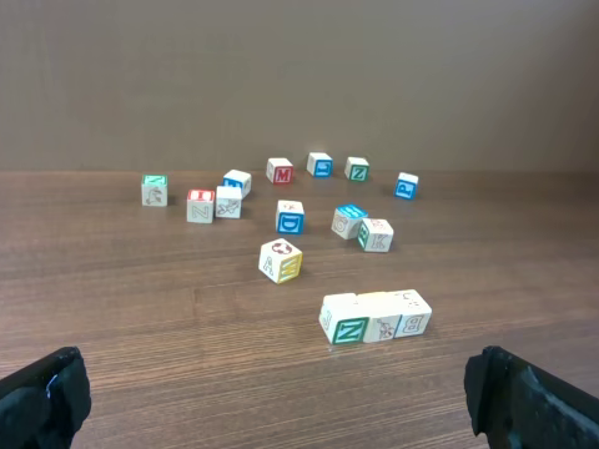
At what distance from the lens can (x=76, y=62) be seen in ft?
1.63

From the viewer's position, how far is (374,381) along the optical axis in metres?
0.32

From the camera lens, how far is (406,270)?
0.46m

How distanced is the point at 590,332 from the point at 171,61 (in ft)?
1.90

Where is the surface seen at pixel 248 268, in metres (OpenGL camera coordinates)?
(-0.053, -0.046, -0.416)

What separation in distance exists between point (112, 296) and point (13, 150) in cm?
31.7

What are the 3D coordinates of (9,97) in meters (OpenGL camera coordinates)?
(-0.364, 0.159, -0.489)

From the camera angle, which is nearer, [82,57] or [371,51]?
[82,57]

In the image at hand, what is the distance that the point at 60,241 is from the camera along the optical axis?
16.17 inches

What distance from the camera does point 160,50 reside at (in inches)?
20.52

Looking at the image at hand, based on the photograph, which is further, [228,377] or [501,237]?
[501,237]

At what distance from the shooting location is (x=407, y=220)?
56.8 centimetres

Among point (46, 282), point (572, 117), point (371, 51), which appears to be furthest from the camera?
point (572, 117)

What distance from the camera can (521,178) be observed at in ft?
2.66

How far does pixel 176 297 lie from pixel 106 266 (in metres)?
0.08

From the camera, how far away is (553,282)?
1.596 ft

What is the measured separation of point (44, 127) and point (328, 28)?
41.3 centimetres

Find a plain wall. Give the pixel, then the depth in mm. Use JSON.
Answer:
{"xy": [283, 75], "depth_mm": 591}
